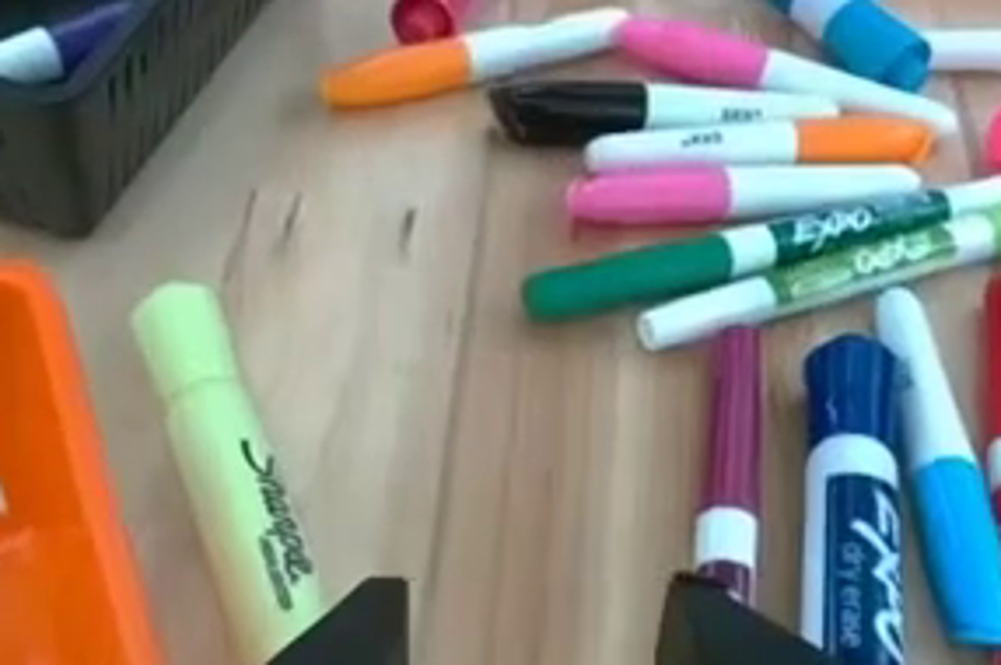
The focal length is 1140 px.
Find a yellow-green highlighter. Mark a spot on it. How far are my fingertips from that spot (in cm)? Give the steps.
Where the fingertips would meet: at (543, 636), depth ≈ 11.0 cm
Yellow-green highlighter: at (236, 484), depth ≈ 19.7 cm
Ahead = object depth - fingertip depth = 19.7 - 11.0 = 8.7 cm
Right of the fingertips ≈ -4.5 cm
Down from the fingertips ≈ -1.1 cm
Total distance = √(ahead² + right² + down²) = √(8.7² + (-4.5)² + (-1.1)²) = 9.9 cm
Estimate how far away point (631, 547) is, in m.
0.216
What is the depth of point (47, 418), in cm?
16.9
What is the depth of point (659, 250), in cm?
24.8
